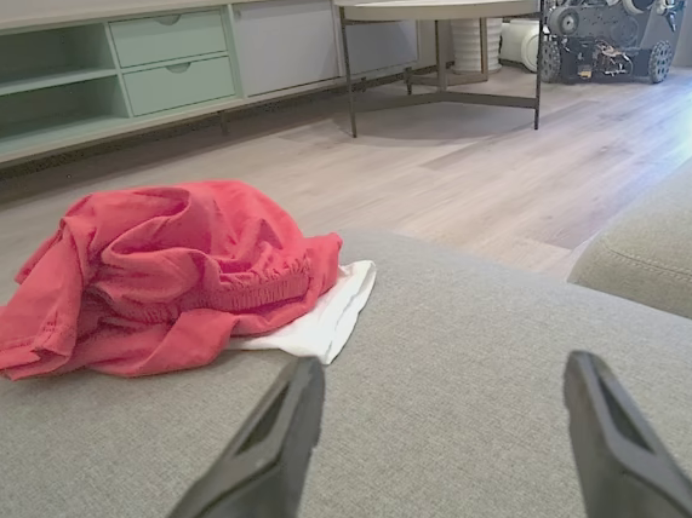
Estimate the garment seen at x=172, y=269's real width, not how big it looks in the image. roughly 11.8 centimetres
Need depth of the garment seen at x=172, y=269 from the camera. roughly 36.6 centimetres
